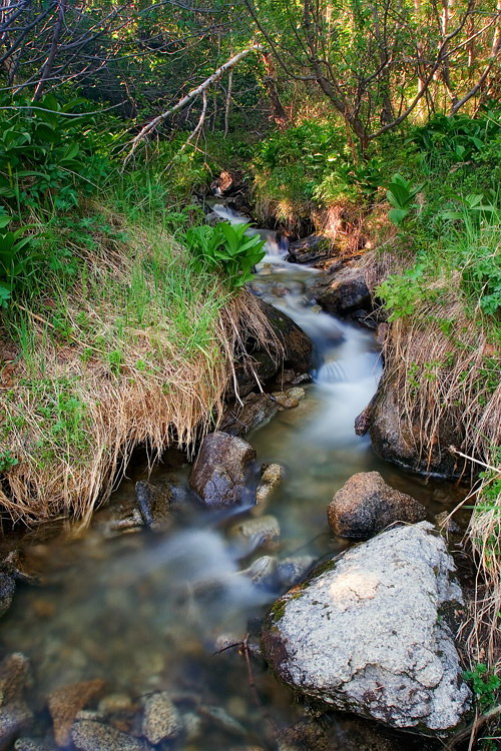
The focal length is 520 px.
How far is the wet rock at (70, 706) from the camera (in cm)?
225.0
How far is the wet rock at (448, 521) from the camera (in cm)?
286.5
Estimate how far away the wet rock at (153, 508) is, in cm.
322.1
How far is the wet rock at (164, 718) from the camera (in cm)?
219.3
